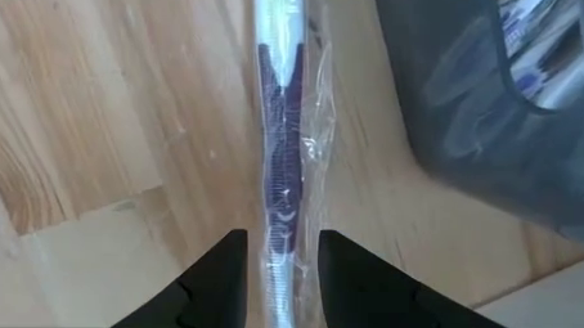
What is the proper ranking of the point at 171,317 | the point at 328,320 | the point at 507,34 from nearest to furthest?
1. the point at 171,317
2. the point at 328,320
3. the point at 507,34

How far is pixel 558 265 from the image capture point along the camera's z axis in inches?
6.41

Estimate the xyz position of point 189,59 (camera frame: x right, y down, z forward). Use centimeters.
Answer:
(-3.0, -3.0, 11.9)

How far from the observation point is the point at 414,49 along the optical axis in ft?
0.403

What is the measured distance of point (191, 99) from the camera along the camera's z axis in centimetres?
12.0

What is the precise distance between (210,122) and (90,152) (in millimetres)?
35

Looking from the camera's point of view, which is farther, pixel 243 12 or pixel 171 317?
pixel 243 12

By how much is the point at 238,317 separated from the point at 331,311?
0.078 feet

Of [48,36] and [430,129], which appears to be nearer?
[48,36]

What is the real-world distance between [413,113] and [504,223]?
0.183 ft

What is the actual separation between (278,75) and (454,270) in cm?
9.2

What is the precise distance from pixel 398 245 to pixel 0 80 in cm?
13.0

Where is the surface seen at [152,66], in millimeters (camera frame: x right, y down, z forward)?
(-40, -28, 116)

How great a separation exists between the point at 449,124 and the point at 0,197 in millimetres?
125

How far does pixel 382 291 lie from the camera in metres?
0.073

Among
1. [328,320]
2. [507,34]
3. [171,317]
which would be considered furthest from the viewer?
[507,34]

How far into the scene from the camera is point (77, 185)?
0.113 meters

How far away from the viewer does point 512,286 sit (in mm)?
158

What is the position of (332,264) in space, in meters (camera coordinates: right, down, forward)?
(0.008, 0.022, 0.091)

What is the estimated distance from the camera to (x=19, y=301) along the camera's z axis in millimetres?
111

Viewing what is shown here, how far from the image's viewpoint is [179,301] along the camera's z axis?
2.53 inches

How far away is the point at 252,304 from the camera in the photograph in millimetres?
131

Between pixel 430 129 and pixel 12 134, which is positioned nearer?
pixel 12 134
